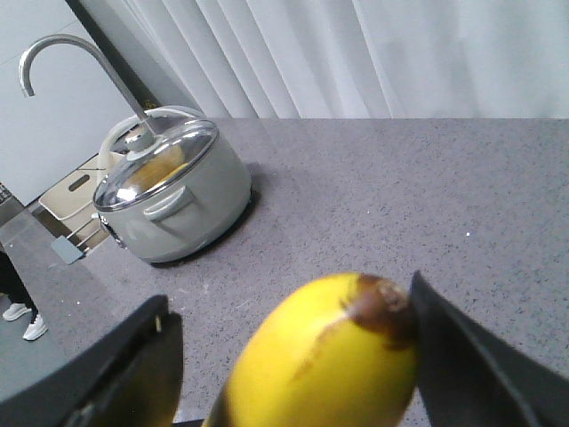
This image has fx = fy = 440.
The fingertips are 28 cm off the countertop.
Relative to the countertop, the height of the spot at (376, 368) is 28 cm.
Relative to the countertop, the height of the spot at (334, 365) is 29 cm.
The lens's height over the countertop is 36 cm.
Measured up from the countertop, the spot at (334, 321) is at 29 cm.
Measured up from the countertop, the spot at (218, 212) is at 5 cm.
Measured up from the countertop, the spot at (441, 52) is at 11 cm.
